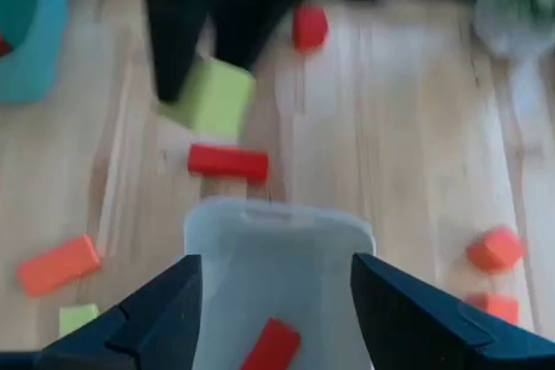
If someone wrongly assumed the yellow-green cube at <207, 109> and the red block at <269, 358> were equally far from the camera, would they overestimate or underestimate how big the yellow-green cube at <207, 109> is compared with the red block at <269, 358>?
(a) underestimate
(b) overestimate
=> (b) overestimate
If a sonar at the camera pinged, whose echo would come back last, the yellow-green cube at <207, 109> or the red block at <269, 358>?
(a) the red block
(b) the yellow-green cube
=> (a) the red block
